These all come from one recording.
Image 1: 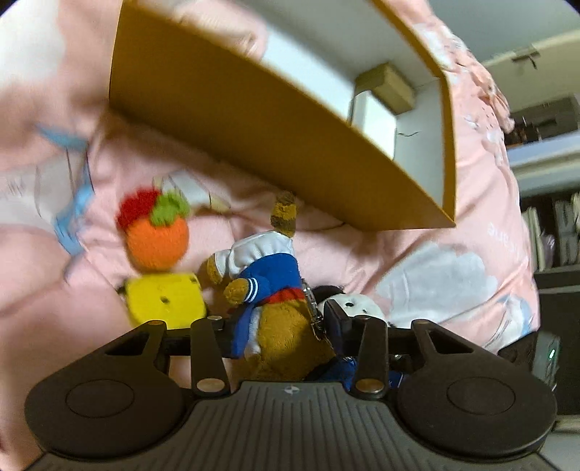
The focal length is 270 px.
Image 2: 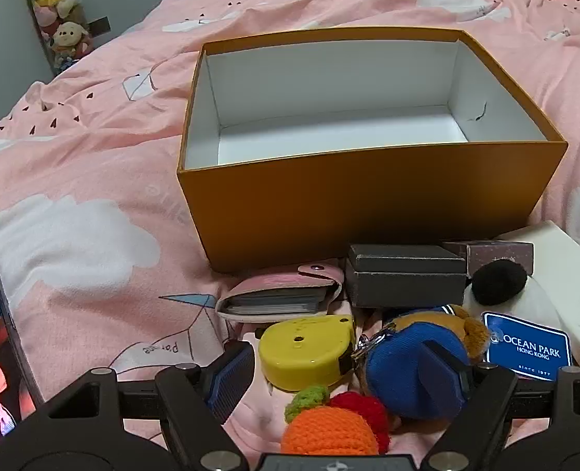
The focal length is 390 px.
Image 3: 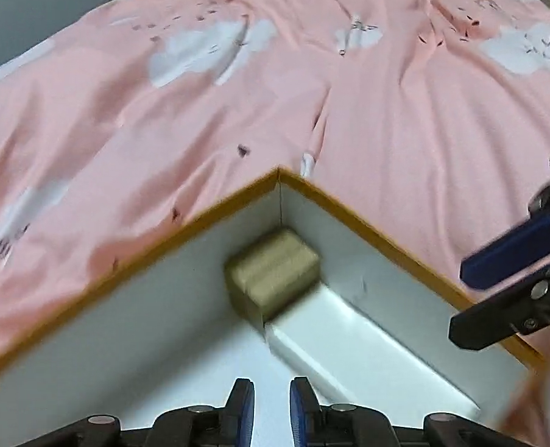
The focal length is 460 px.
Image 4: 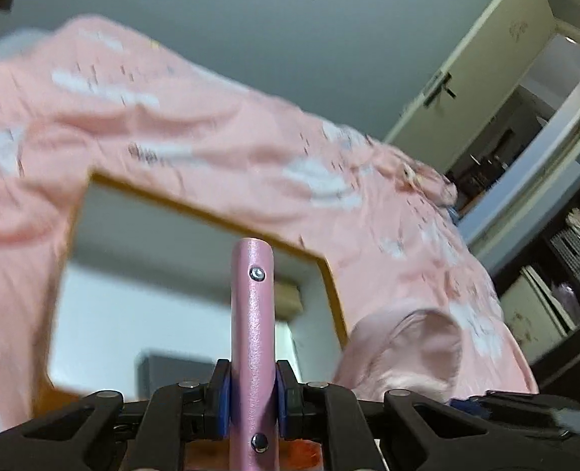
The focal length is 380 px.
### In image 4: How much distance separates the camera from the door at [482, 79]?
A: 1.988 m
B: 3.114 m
A

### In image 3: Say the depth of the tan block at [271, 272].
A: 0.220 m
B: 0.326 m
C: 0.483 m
B

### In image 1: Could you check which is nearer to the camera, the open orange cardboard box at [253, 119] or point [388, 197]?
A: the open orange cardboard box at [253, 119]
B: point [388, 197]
A

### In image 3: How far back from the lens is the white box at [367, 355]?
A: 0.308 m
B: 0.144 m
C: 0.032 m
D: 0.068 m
A

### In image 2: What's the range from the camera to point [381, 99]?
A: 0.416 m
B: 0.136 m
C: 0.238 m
A

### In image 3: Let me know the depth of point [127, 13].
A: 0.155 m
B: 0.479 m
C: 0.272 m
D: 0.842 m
D

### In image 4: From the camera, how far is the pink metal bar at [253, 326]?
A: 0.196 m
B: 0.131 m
B

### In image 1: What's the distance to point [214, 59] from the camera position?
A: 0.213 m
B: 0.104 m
B

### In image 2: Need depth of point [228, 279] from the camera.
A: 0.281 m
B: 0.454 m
A

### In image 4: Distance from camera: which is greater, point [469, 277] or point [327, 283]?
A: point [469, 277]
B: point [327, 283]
A

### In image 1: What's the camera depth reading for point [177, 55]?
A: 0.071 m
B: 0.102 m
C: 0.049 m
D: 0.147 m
B

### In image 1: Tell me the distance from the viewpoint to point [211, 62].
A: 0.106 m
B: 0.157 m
A

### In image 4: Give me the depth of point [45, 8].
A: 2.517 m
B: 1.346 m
B

